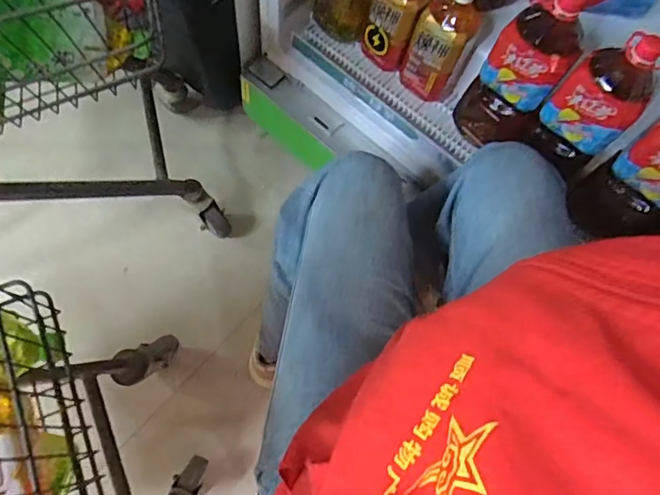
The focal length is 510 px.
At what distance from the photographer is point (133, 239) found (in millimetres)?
1091

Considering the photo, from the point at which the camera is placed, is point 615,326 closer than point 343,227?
Yes

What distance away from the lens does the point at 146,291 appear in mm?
1100

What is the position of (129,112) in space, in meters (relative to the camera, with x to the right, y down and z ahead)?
(-0.467, -0.313, 1.150)

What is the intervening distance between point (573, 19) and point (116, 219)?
900 mm

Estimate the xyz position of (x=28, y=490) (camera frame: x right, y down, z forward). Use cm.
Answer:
(-22.3, 17.9, 36.3)

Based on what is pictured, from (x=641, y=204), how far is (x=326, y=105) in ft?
1.84

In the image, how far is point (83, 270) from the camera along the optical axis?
103.6 centimetres

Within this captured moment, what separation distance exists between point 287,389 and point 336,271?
0.485 ft

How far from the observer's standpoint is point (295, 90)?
1036mm

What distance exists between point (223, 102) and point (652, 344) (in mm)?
1086

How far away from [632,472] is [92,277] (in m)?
1.06

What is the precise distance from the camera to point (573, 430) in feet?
0.63

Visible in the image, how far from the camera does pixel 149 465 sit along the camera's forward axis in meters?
0.93

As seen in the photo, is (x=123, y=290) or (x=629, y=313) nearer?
(x=629, y=313)

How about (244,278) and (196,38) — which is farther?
(244,278)

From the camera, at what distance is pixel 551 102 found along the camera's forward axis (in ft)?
2.55

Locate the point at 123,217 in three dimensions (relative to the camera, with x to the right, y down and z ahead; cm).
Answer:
(-44.9, -6.5, 107.2)

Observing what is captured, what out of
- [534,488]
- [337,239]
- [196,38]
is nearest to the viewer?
[534,488]

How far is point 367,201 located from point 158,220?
62.6 cm

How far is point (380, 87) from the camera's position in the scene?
0.98 metres

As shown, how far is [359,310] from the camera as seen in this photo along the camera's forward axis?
0.60 m

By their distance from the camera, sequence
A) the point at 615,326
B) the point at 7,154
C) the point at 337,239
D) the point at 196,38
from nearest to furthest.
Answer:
the point at 615,326
the point at 337,239
the point at 196,38
the point at 7,154
